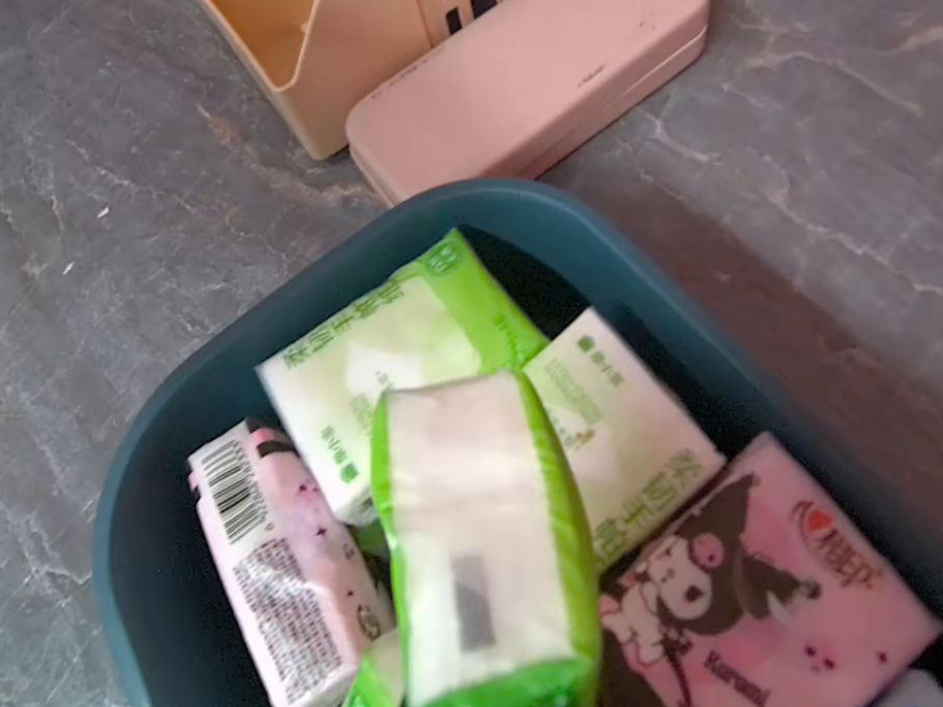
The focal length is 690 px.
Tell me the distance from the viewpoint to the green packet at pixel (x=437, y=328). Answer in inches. approx. 8.0 inches
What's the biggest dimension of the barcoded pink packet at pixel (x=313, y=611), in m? approx. 0.073 meters
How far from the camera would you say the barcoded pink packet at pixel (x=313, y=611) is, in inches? approx. 6.8 inches
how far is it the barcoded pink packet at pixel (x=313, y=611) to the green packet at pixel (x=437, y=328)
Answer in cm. approx. 7.6 centimeters
